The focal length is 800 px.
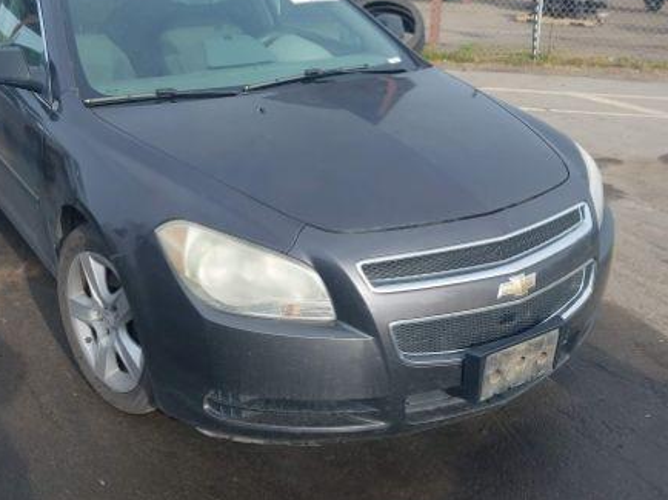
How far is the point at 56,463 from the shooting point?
2.66 metres

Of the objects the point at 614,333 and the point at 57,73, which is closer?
the point at 57,73

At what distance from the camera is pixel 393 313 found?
224cm

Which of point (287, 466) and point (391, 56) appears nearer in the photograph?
point (287, 466)

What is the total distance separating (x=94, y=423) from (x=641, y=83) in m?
8.16

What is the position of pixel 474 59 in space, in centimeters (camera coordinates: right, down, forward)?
(180, -246, 1035)

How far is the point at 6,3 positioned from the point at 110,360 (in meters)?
2.04

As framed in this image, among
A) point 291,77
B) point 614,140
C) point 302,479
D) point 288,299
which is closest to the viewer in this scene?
point 288,299

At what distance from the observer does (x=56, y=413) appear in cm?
292

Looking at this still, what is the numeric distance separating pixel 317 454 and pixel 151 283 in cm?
88

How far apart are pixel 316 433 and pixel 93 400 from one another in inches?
42.4

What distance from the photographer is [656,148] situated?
657 cm

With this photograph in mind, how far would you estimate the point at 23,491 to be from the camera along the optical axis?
2.54m

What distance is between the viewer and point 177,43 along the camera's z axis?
331 centimetres

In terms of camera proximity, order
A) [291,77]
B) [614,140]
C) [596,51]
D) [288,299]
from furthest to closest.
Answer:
[596,51]
[614,140]
[291,77]
[288,299]

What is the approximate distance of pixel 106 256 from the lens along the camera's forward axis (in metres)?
2.58

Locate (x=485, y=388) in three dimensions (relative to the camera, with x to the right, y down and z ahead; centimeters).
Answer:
(44, 40, 239)

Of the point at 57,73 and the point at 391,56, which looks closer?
the point at 57,73

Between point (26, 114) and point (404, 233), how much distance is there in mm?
1811

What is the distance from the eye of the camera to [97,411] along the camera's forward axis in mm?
2941

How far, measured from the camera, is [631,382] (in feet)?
10.8

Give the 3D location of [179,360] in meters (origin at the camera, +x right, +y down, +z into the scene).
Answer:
(-0.47, 0.33, 2.39)

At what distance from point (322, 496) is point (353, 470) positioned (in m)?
0.17
